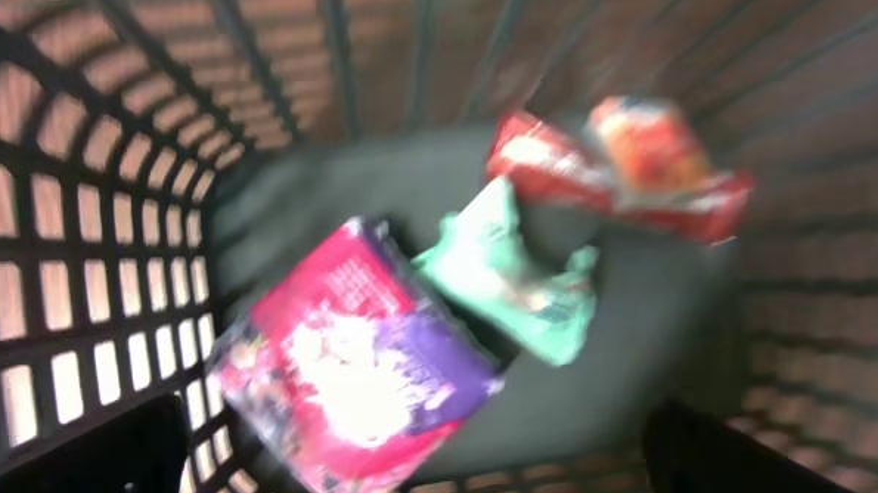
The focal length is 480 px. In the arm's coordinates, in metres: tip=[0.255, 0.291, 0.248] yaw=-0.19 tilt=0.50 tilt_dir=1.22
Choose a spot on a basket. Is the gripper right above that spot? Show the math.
Basket: pixel (73, 284)
Spot straight below the gripper: (384, 326)
Error right in the picture: about -0.129 m
Error up in the picture: about 0.023 m
Picture right, in the arm's axes = (cos(yaw), sin(yaw)) = (cos(-0.19), sin(-0.19)) = (0.982, -0.189)
Picture up, in the arm's axes = (-sin(yaw), cos(yaw)) = (0.189, 0.982)
Move = error right * picture right + error up * picture up = -0.129 * (0.982, -0.189) + 0.023 * (0.189, 0.982) = (-0.122, 0.047) m
Goal = tip + move = (0.255, 0.291) + (-0.122, 0.047) = (0.133, 0.338) m
Length of the move = sqrt((-0.122)^2 + 0.047^2) = 0.131 m
Lined up (within 0.02 m)? 0.131 >= 0.02, so no
